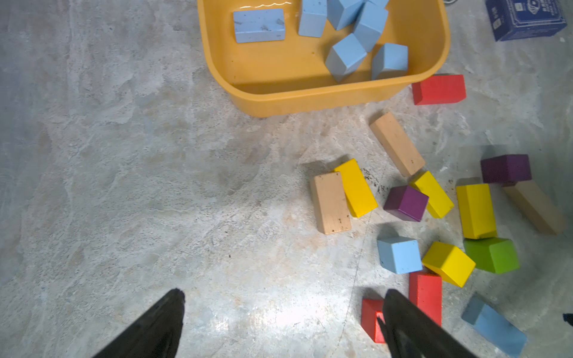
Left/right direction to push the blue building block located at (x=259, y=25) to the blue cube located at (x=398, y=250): right.
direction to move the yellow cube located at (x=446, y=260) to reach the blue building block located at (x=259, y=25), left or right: left
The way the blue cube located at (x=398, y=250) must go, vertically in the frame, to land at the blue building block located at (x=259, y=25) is up.
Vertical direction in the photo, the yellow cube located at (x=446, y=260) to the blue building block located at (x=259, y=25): up.
